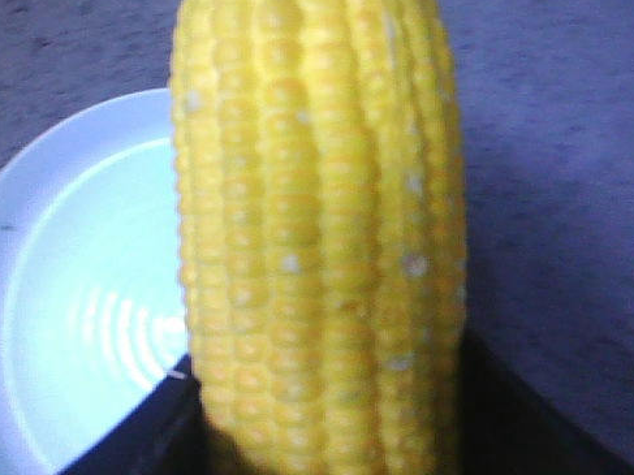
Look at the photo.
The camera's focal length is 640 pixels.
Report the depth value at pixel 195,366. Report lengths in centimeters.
10.2 cm
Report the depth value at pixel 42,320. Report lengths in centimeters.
24.8 cm
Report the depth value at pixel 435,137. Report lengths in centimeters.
9.4 cm
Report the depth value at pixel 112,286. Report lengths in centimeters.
24.9 cm
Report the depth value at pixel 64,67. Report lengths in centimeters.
27.0 cm
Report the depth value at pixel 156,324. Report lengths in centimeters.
24.5 cm
